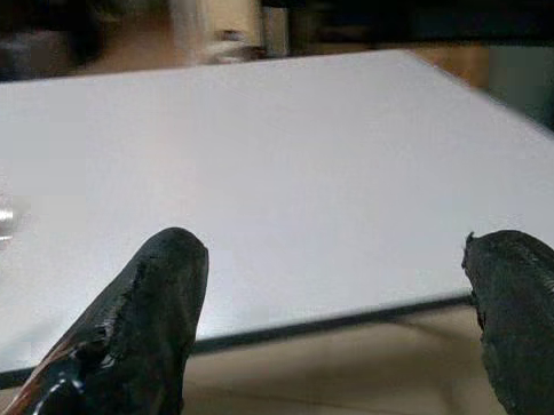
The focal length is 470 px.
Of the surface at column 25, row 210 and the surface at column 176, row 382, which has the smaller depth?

The surface at column 176, row 382 sits closer.

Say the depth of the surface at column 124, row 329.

The depth is 6.7 centimetres.

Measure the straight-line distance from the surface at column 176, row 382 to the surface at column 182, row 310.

Estimated: 1.2 centimetres.

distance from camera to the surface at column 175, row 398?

Close to 7.9 centimetres.

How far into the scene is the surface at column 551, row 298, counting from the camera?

About 6.9 centimetres from the camera.

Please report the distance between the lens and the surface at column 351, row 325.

I'd say 27.8 centimetres.

